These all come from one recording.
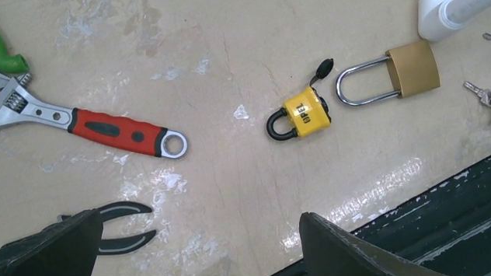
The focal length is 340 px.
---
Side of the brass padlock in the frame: right.
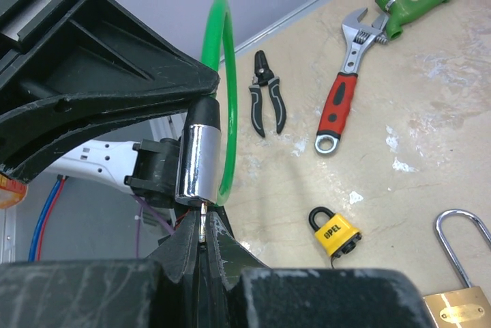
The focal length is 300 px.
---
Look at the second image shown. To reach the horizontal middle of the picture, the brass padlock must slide left.
